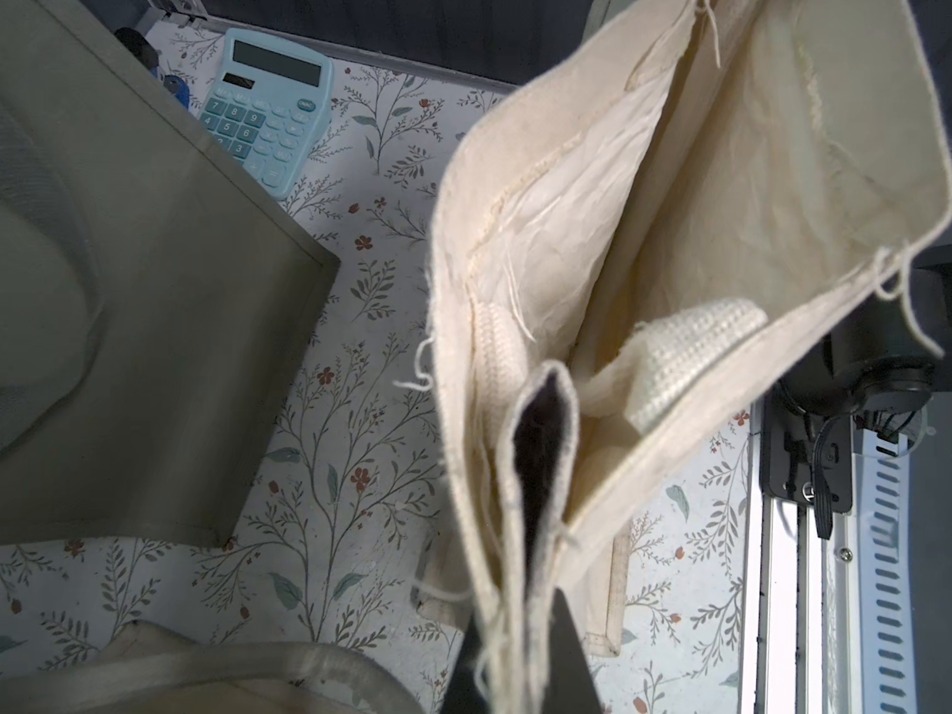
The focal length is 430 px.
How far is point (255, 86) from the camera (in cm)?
43.6
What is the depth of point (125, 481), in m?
0.263
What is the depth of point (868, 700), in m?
0.318
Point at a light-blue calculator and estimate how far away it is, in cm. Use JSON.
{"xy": [265, 117], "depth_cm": 43.1}
